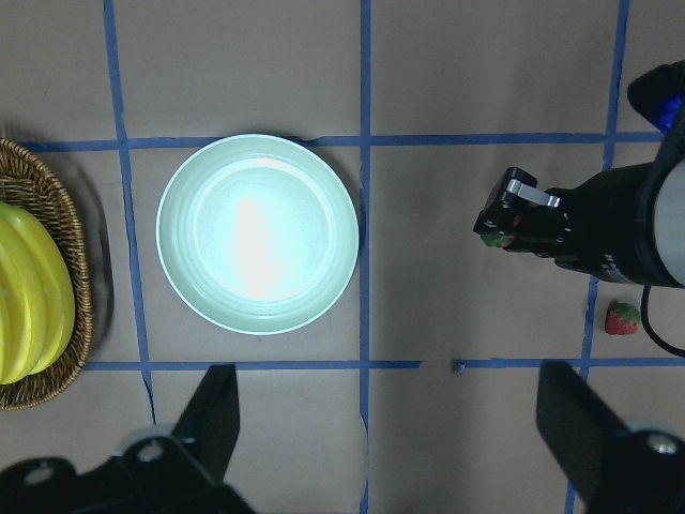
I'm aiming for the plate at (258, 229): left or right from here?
left

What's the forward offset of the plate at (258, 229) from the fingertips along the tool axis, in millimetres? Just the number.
343

